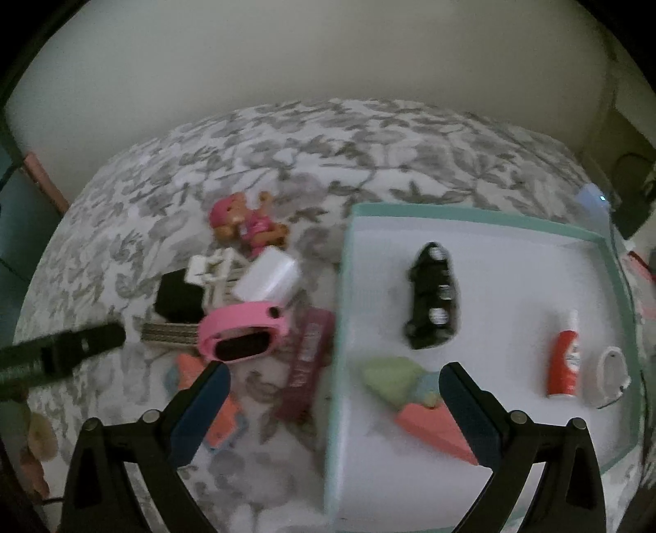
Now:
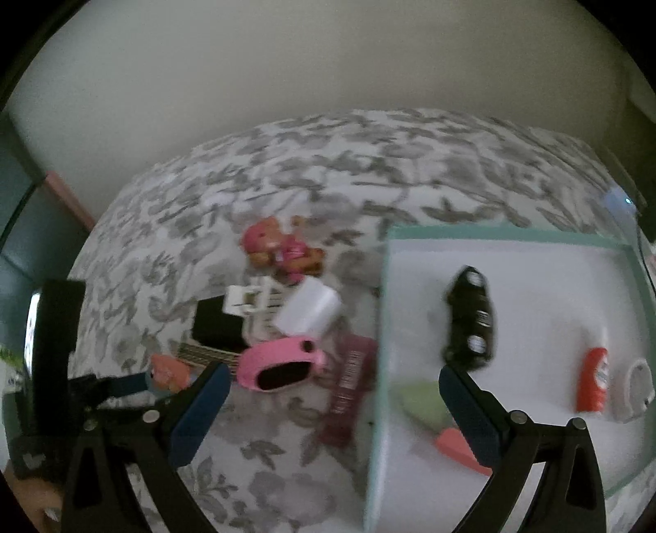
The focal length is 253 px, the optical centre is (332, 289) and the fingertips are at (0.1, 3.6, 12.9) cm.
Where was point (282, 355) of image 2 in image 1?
[240, 320]
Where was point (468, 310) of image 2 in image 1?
[430, 285]
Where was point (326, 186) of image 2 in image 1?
[295, 167]
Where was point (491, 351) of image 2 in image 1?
[454, 325]
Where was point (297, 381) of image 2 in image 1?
[256, 353]
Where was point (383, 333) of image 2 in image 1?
[342, 306]
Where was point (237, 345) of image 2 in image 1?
[197, 316]
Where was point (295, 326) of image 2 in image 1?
[254, 293]
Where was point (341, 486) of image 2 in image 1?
[301, 465]
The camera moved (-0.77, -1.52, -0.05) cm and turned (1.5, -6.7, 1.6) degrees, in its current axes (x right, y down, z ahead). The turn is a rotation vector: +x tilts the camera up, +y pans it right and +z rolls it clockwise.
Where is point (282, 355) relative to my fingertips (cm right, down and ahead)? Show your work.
In image 1: (240, 320)
Lens distortion: small
Corrected for the turn = (240, 320) rotated by (-1.5, 6.7, -1.6) degrees = (273, 328)
Parallax in y = 328 - 355 = -27 px
Pixels from centre = 328 - 289 = 39 px
Depth = (focal length * move down - pixels from centre * move ahead) / parallax = (253 * (-1.52) - 39 * (-0.05)) / (-27) = (-384.56 - (-1.95)) / (-27) = -382.61 / (-27) = 14.2 cm
Right of the camera ~ -2.9 cm
Down from the camera ~ 3.9 cm
Offset = (right, down, depth) - fingertips = (-2.9, 3.9, 14.2) - (0.1, 3.6, 12.9) = (-3.0, 0.3, 1.3) cm
Between the fingers? maybe
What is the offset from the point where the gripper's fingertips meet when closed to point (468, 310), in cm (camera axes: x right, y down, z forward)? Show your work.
In image 1: (430, 285)
Lens distortion: too large to triangulate
Depth by eye ~ 14.4 cm
Right of the camera ~ 8.6 cm
Down from the camera ~ 1.4 cm
Offset = (right, down, depth) - fingertips = (8.6, 1.4, 14.4) - (0.1, 3.6, 12.9) = (8.5, -2.2, 1.5) cm
Between the fingers? no
